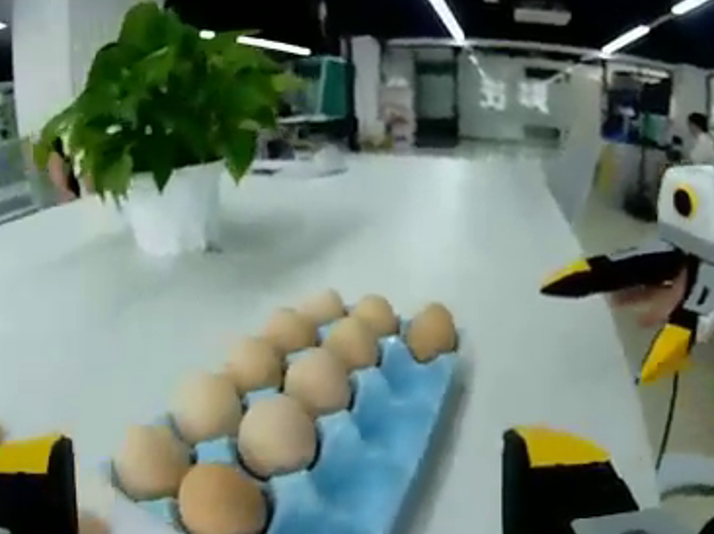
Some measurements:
From the viewpoint of this photo, the surface at (439,67) is 5413 mm away.
The range from the camera to the surface at (332,453) is 203 mm.
The surface at (455,447) appears at a camera distance of 249 mm.
The camera depth at the surface at (356,269) is 519 mm.
